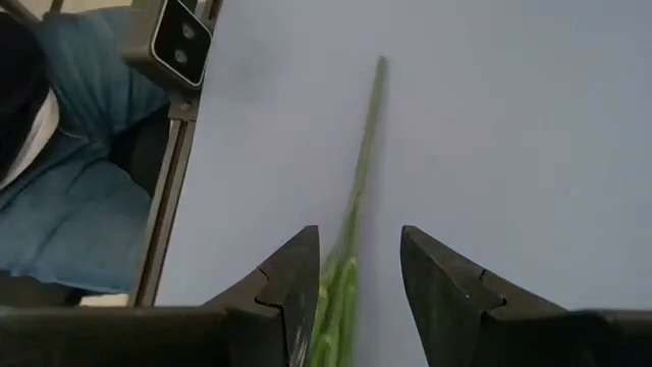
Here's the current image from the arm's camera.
the point at (31, 180) or the point at (510, 314) nearer to camera
point at (510, 314)
distance camera the point at (267, 122)
(in cm) Leave out the unit.
21.5
What's the camera depth reading for the point at (350, 229) (cm)? Leave out the unit.
18.6
